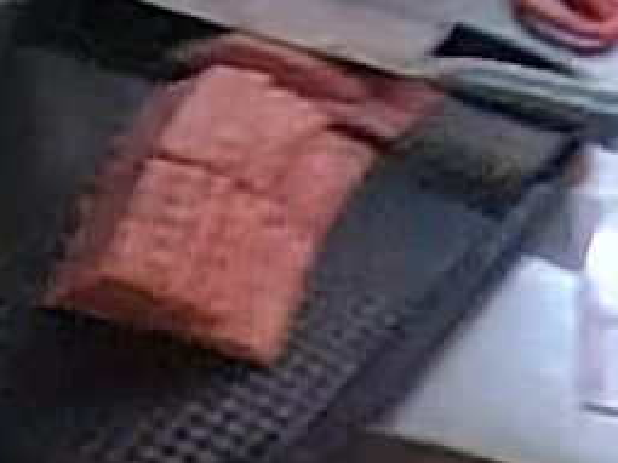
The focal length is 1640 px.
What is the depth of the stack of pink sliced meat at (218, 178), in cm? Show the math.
Edge pixels: (46, 303), (441, 96)
Actual size: about 20.2 cm
Size in pixels = sqrt((441 - 46)^2 + (303 - 96)^2) = 446 px
Distance = focal length * actual size / size in pixels = 1640 * 20.2 / 446 = 74.3 cm
